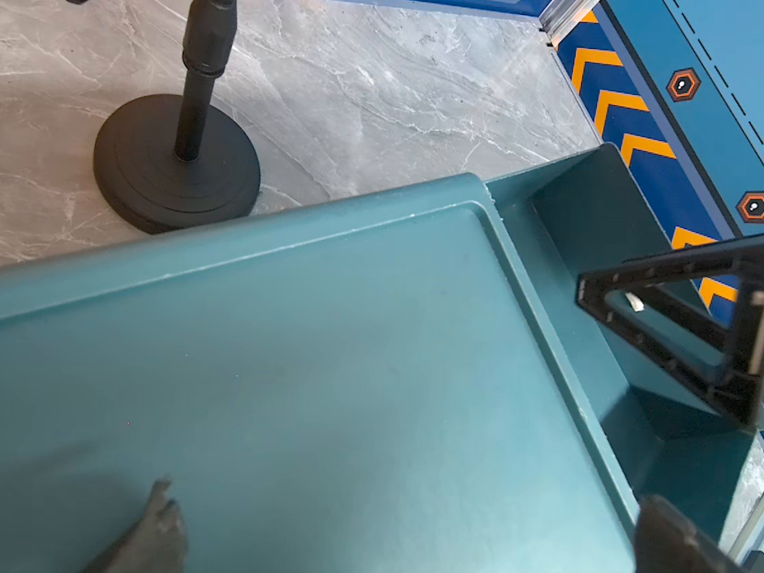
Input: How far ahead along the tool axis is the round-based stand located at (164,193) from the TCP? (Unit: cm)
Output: 25.2cm
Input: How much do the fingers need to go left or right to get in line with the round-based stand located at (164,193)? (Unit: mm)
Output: 178mm left
